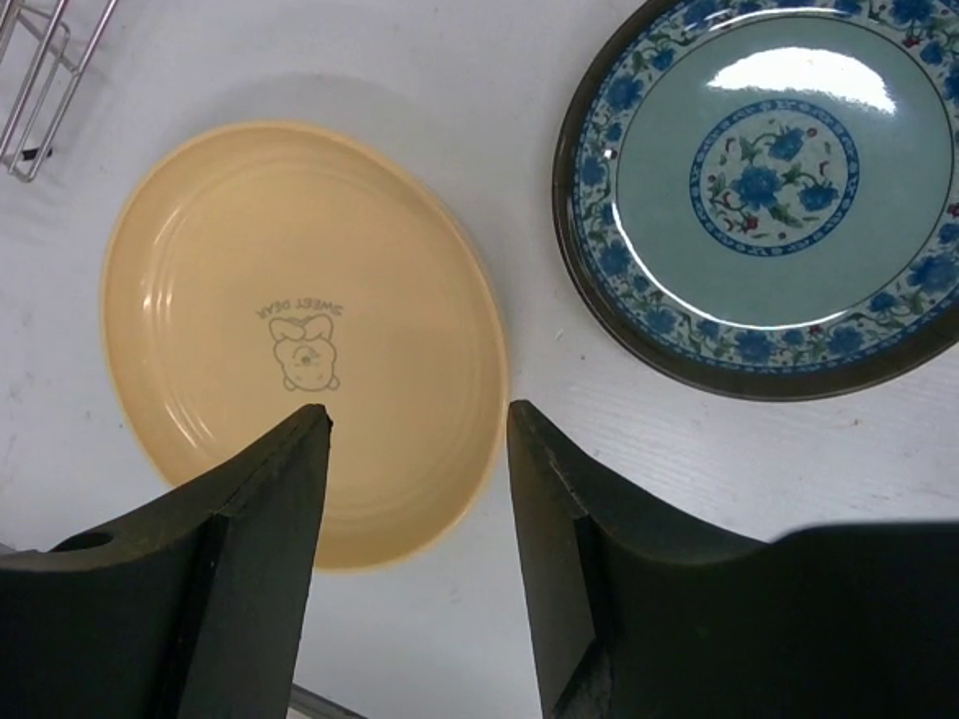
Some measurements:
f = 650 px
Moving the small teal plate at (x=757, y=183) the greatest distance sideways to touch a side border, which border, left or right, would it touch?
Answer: Left.
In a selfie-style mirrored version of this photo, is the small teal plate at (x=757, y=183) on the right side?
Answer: No.
